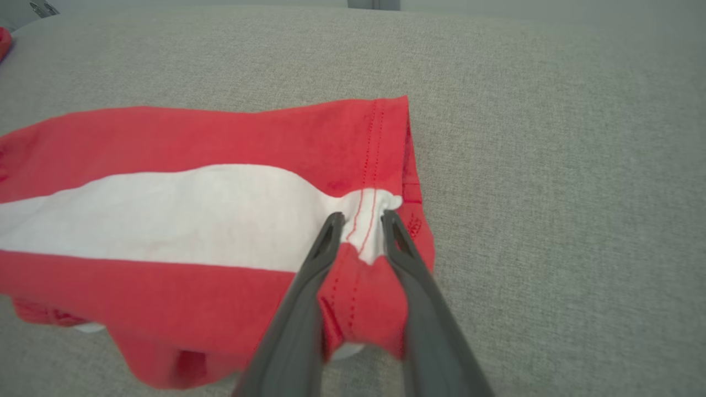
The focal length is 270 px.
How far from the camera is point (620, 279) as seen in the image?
0.128 m

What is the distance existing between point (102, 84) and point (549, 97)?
0.374 m

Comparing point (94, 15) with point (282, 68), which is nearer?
point (282, 68)

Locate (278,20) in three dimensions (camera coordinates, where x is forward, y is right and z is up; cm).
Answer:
(27.1, -7.5, 18.1)

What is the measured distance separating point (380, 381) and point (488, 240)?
0.286 feet

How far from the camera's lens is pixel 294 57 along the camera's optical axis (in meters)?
0.228

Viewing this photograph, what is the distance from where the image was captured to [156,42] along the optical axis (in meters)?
0.266

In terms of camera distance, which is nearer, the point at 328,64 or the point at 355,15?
the point at 328,64

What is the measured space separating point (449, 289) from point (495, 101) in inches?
5.33

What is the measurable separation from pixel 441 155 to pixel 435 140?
0.012 m

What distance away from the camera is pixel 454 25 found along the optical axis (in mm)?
239

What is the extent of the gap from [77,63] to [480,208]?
0.403 meters

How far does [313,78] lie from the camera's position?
8.33 inches

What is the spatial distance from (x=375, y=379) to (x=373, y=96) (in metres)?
0.173

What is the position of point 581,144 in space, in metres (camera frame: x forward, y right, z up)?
(0.164, 0.143, 0.033)

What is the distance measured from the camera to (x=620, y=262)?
13.1 cm

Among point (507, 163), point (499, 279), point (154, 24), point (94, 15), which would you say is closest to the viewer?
point (499, 279)

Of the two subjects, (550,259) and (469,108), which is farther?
(469,108)

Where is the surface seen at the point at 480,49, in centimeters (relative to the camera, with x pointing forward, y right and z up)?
(21.7, 10.5, 12.1)

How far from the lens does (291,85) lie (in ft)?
0.686

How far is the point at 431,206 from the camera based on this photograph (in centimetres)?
15.3

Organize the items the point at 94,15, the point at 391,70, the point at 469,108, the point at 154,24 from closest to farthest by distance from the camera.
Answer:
the point at 469,108 → the point at 391,70 → the point at 154,24 → the point at 94,15

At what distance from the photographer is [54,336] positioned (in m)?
0.144
